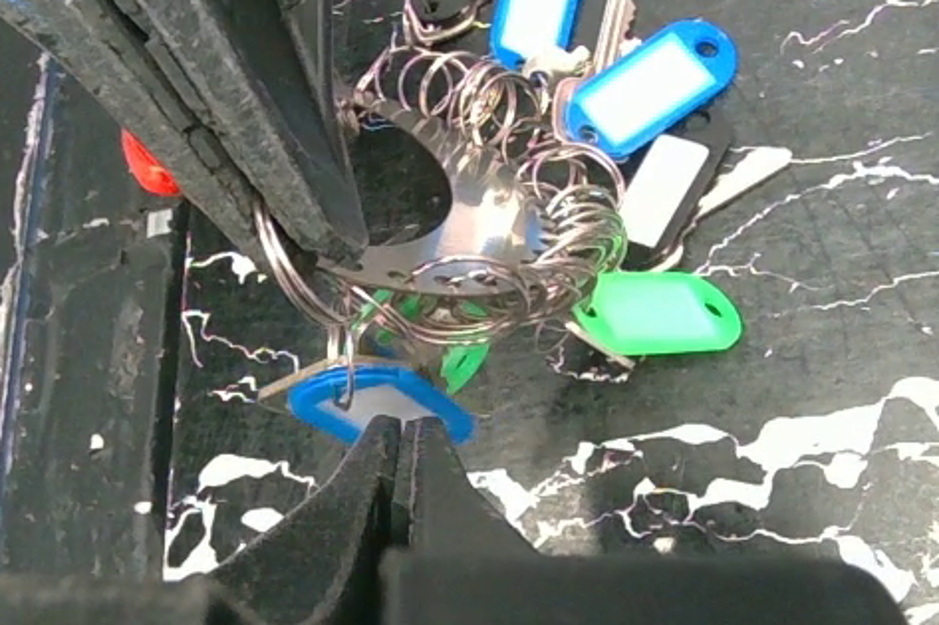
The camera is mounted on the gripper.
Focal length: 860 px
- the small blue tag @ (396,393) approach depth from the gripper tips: 7 mm.
